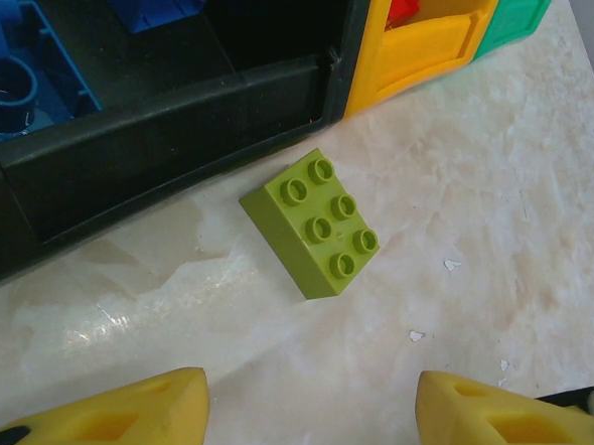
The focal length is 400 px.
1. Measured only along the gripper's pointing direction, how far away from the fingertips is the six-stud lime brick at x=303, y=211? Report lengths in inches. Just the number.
2.5
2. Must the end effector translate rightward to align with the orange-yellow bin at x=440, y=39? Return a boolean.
True
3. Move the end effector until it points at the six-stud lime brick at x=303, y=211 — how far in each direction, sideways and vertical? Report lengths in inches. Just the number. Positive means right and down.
[-0.1, -0.8]
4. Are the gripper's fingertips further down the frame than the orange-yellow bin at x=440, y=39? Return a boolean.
True
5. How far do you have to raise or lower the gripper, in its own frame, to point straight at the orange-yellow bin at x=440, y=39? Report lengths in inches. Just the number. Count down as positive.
-3.0
